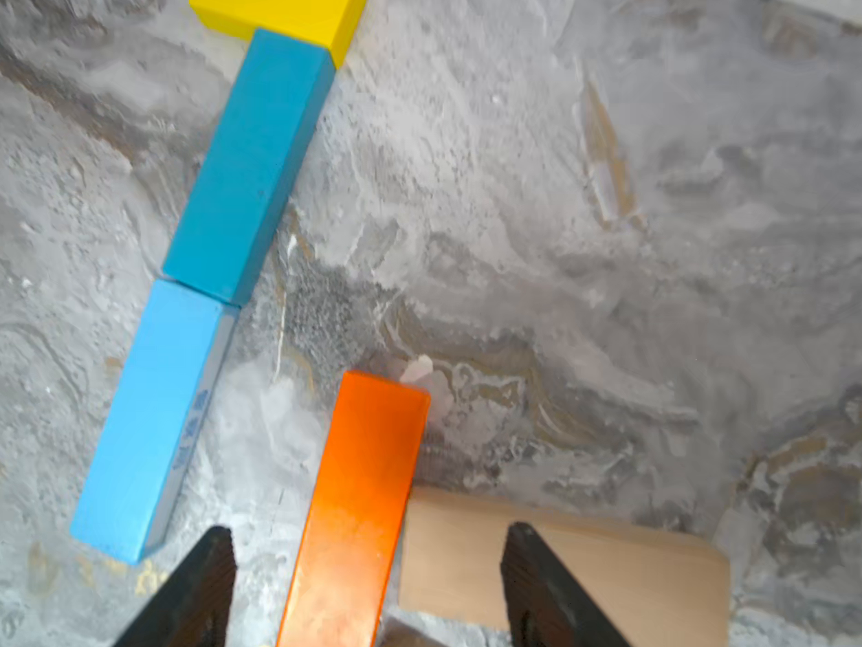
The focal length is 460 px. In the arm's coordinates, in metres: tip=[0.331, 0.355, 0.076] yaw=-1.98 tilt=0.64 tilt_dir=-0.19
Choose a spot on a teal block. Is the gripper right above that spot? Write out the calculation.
Teal block: pixel (286, 73)
Going straight down, the gripper lands at: (399, 496)
Gap right in the image ≈ -0.040 m
Gap up in the image ≈ 0.132 m
Image right, in the arm's axes = (cos(yaw), sin(yaw)) = (cos(-1.98), sin(-1.98)) = (-0.398, -0.917)
Image up, in the arm's axes = (-sin(yaw), cos(yaw)) = (0.917, -0.398)
Move = gap right · image right + gap up · image up = -0.040 · (-0.398, -0.917) + 0.132 · (0.917, -0.398) = (0.137, -0.016) m
Goal = tip + move = (0.331, 0.355) + (0.137, -0.016) = (0.468, 0.339) m
Distance to move = √(0.137² + (-0.016)²) = 0.138 m
Lined up (within 0.02 m)? 0.138 ≥ 0.02, so no
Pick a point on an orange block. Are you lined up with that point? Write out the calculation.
Orange block: pixel (369, 460)
Going straight down, the gripper lands at: (399, 496)
Gap right in the image ≈ -0.008 m
Gap up in the image ≈ 0.009 m
Image right, in the arm's axes = (cos(yaw), sin(yaw)) = (cos(-1.98), sin(-1.98)) = (-0.398, -0.917)
Image up, in the arm's axes = (-sin(yaw), cos(yaw)) = (0.917, -0.398)
Move = gap right · image right + gap up · image up = -0.008 · (-0.398, -0.917) + 0.009 · (0.917, -0.398) = (0.011, 0.004) m
Goal = tip + move = (0.331, 0.355) + (0.011, 0.004) = (0.342, 0.359) m
Distance to move = √(0.011² + 0.004²) = 0.012 m
Lined up (within 0.02 m)? 0.012 < 0.02, so yes
